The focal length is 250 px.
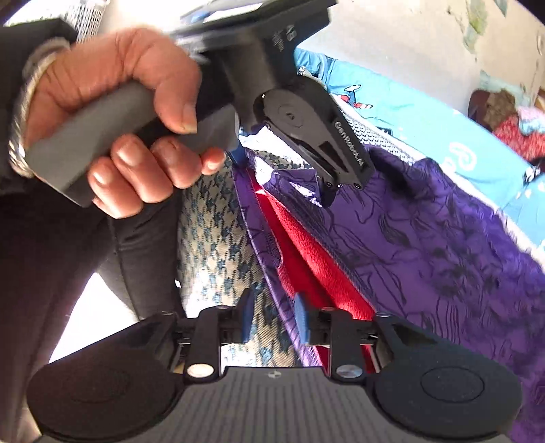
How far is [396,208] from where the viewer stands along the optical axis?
28.7 centimetres

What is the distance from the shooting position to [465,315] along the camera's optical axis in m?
0.171

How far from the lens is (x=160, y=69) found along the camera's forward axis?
0.085 metres

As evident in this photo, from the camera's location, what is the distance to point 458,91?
1078mm

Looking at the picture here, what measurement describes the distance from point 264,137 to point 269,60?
27.5 centimetres

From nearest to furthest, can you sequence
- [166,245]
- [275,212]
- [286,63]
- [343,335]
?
[343,335] → [286,63] → [275,212] → [166,245]

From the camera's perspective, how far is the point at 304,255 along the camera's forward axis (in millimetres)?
185

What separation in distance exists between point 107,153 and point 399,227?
0.274m

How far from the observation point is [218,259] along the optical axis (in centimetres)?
24.1

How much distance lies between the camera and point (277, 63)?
110 mm

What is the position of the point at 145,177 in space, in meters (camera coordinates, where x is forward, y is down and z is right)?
(0.106, -0.028, -0.060)

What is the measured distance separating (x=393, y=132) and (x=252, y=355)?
64.3 cm

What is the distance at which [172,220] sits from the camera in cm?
29.1

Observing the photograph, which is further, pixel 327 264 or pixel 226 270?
pixel 226 270

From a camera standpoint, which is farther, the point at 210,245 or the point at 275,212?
the point at 210,245

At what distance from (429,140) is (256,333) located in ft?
2.019

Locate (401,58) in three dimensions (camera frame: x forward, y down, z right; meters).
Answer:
(0.874, -0.845, 0.605)

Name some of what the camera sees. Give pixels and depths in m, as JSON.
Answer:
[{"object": "purple garment", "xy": [425, 245], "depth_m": 0.244}]
